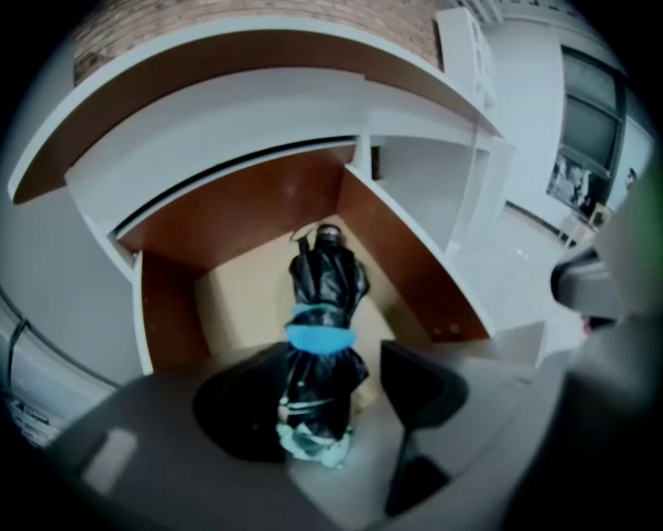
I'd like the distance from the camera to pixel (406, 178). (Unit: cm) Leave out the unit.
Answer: 61.2
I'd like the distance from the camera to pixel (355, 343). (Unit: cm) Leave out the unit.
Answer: 18.6
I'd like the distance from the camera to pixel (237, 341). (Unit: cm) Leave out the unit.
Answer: 16.7
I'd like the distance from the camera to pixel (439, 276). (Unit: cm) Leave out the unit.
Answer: 14.5
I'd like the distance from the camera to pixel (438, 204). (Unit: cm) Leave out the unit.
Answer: 55.5
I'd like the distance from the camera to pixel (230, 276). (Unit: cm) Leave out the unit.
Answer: 20.0
